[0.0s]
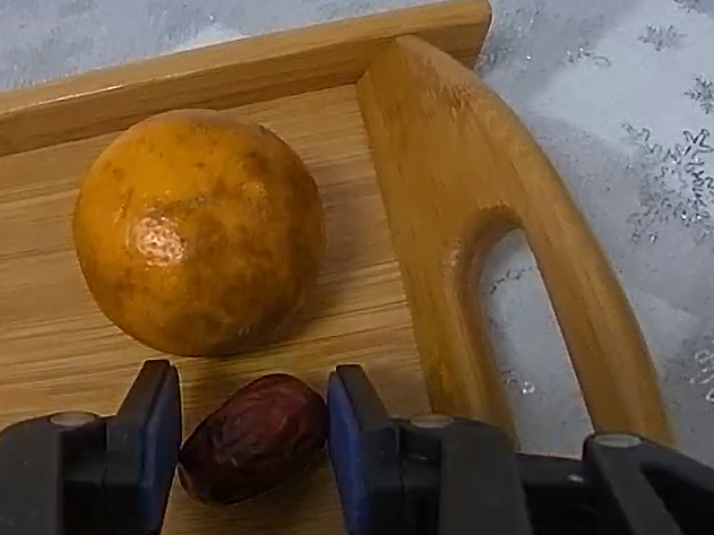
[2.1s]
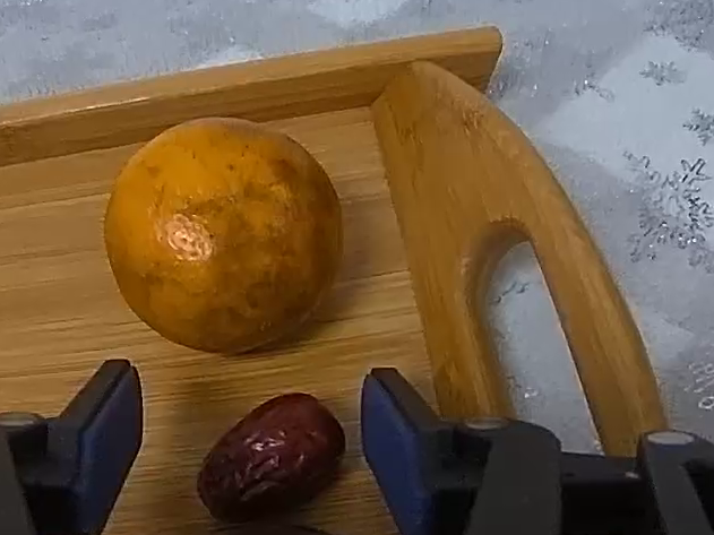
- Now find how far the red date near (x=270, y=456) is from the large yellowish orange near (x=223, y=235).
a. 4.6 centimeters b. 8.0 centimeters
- a
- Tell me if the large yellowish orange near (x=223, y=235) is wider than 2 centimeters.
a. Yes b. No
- a
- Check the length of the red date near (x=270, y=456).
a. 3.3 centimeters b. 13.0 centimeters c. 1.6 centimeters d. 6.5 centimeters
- a
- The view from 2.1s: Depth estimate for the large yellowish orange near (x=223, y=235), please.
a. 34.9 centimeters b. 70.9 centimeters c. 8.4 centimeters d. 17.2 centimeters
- d
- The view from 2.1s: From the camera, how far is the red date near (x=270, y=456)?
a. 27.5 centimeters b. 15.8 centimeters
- b
